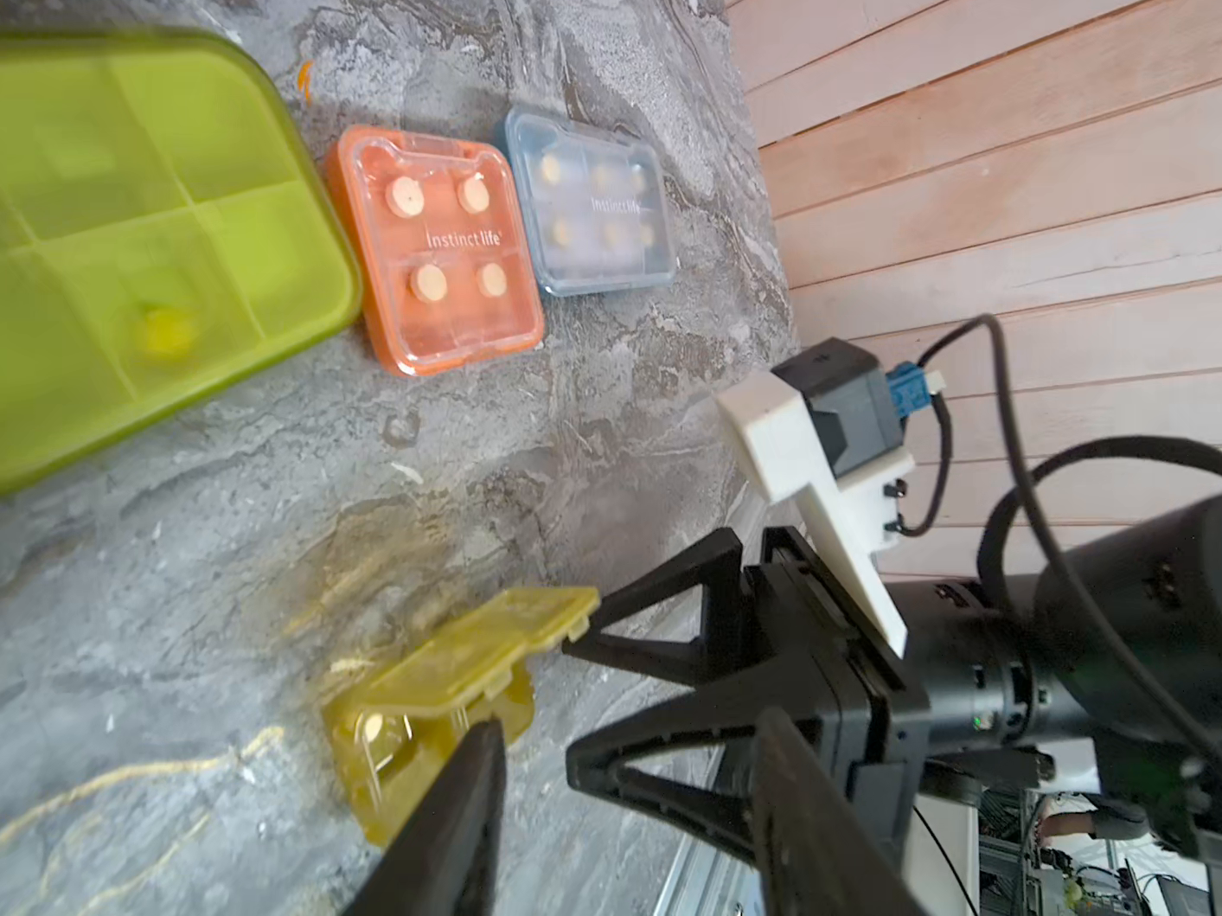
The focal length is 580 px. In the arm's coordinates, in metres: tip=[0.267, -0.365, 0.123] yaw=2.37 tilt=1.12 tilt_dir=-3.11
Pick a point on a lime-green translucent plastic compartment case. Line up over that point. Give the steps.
Lime-green translucent plastic compartment case: pixel (81, 247)
Going straight down, the gripper lands at: (298, 669)
Offset right in the picture ≈ -0.063 m
Offset up in the picture ≈ 0.080 m
Picture right, in the arm's axes = (cos(yaw), sin(yaw)) = (cos(2.37), sin(2.37)) = (-0.717, 0.697)
Picture up, in the arm's axes = (-sin(yaw), cos(yaw)) = (-0.697, -0.717)
Move = offset right * picture right + offset up * picture up = -0.063 * (-0.717, 0.697) + 0.080 * (-0.697, -0.717) = (-0.011, -0.101) m
Goal = tip + move = (0.267, -0.365) + (-0.011, -0.101) = (0.256, -0.466) m
Length of the move = sqrt((-0.011)^2 + (-0.101)^2) = 0.102 m
Already lined up (within 0.02 m)? 0.102 >= 0.02, so no
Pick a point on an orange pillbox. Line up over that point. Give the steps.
Orange pillbox: pixel (421, 193)
Going straight down, the gripper lands at: (298, 669)
Offset right in the picture ≈ 0.008 m
Offset up in the picture ≈ 0.128 m
Picture right, in the arm's axes = (cos(yaw), sin(yaw)) = (cos(2.37), sin(2.37)) = (-0.717, 0.697)
Picture up, in the arm's axes = (-sin(yaw), cos(yaw)) = (-0.697, -0.717)
Move = offset right * picture right + offset up * picture up = 0.008 * (-0.717, 0.697) + 0.128 * (-0.697, -0.717) = (-0.095, -0.086) m
Goal = tip + move = (0.267, -0.365) + (-0.095, -0.086) = (0.172, -0.451) m
Length of the move = sqrt((-0.095)^2 + (-0.086)^2) = 0.128 m
Already lined up (within 0.02 m)? 0.128 >= 0.02, so no
